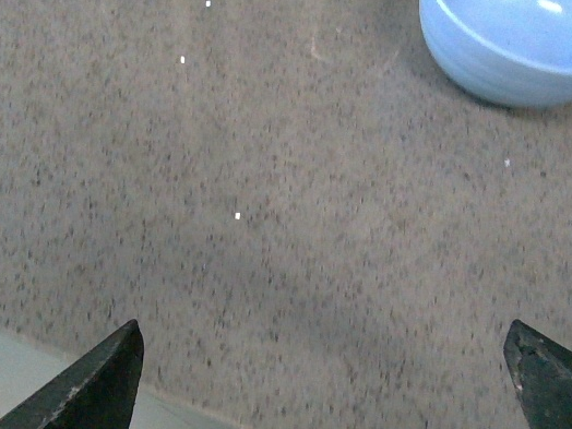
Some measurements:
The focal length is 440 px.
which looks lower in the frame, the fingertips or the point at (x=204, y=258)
The fingertips.
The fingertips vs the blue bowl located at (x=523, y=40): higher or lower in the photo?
Lower.
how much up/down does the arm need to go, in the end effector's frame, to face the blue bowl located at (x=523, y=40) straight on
Up by 4.2 cm.
